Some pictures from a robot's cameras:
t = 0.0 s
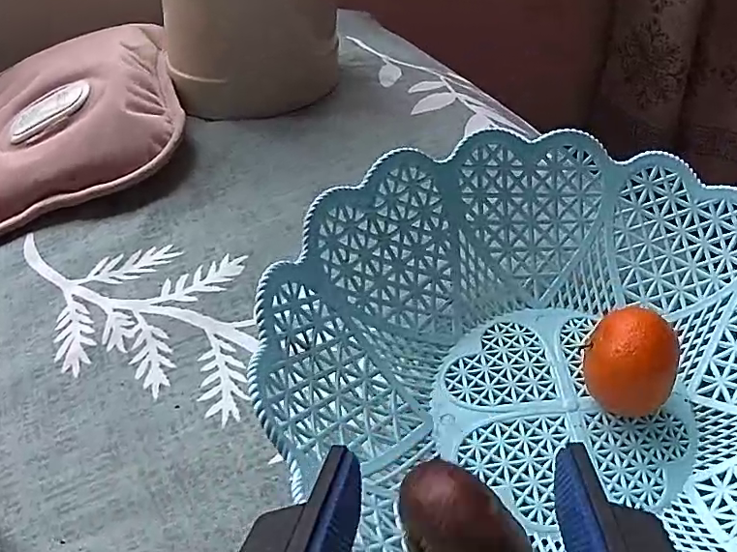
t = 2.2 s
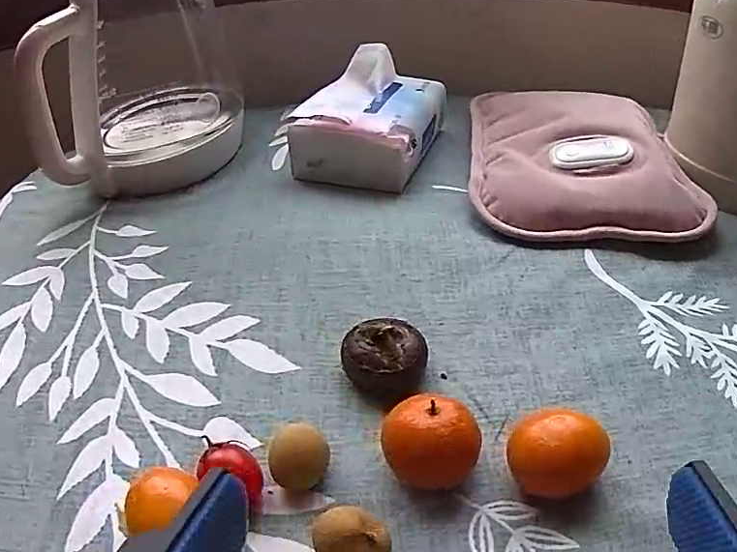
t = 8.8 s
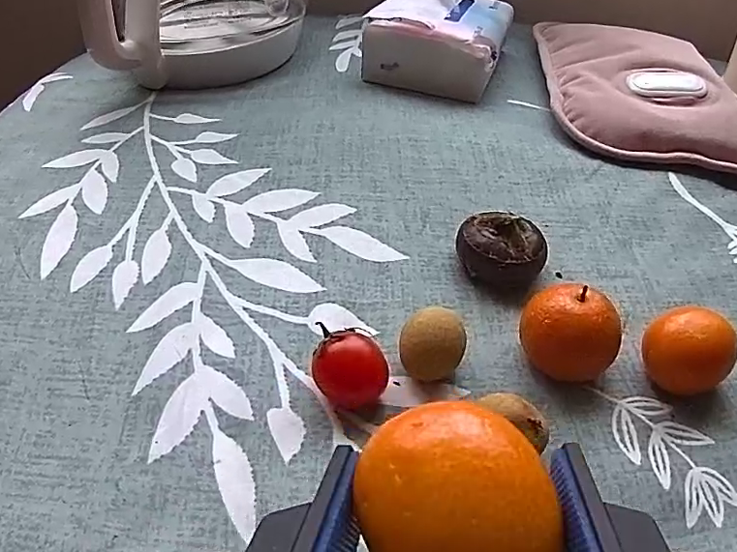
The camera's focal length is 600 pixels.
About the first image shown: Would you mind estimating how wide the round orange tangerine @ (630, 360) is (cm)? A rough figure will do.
I'd estimate 3 centimetres.
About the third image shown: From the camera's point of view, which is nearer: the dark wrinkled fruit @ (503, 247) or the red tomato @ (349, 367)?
The red tomato, it seems.
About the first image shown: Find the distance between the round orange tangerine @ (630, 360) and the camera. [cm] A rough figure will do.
About 20 centimetres.
